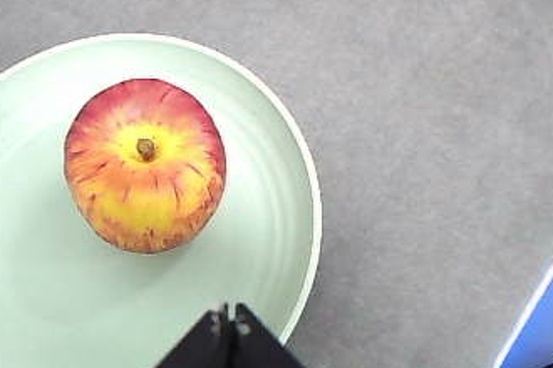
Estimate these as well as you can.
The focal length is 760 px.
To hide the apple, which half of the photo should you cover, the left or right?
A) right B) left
B)
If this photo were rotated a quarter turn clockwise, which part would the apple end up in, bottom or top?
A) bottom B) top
B)
